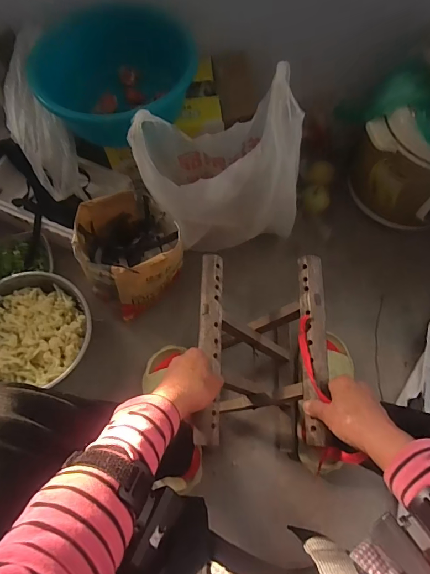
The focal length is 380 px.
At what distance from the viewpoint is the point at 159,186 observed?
65.6cm

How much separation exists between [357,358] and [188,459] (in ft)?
1.35

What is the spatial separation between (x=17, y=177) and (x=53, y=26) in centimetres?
33.7

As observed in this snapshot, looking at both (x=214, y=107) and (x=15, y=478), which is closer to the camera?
(x=15, y=478)

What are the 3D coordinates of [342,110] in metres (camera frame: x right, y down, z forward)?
(0.311, -0.431, 0.929)

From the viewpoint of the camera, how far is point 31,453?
363mm

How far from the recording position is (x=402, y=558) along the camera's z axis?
349mm

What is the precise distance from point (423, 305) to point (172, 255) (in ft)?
1.83

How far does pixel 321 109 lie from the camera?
94.1cm

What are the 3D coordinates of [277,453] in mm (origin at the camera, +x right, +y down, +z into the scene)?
(120, 319, 732)

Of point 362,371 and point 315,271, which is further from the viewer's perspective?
point 362,371

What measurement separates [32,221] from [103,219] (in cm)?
20.2

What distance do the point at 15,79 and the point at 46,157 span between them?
0.580 ft

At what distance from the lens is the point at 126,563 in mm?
326

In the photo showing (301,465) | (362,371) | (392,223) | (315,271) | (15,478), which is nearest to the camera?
(15,478)

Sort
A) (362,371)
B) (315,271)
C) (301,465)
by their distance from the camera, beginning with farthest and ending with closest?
1. (362,371)
2. (301,465)
3. (315,271)

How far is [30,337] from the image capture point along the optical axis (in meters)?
0.76

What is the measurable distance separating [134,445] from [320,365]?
0.28m

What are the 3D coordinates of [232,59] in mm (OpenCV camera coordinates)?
(40, -526, 884)

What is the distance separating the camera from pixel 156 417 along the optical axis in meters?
0.38

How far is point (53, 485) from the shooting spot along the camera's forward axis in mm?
312

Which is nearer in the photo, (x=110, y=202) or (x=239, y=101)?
(x=110, y=202)

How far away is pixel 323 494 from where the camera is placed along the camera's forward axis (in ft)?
2.29
